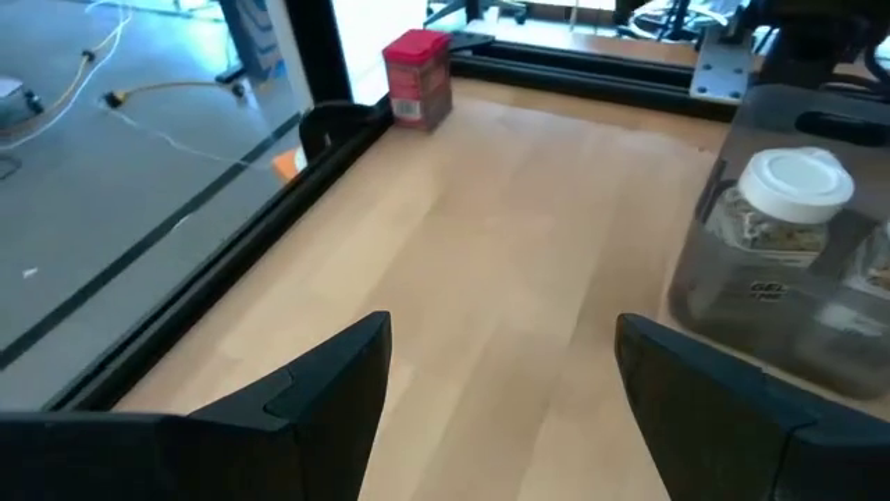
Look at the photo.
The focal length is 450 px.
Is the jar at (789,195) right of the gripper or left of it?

right

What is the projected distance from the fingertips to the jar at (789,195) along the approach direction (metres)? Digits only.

0.112

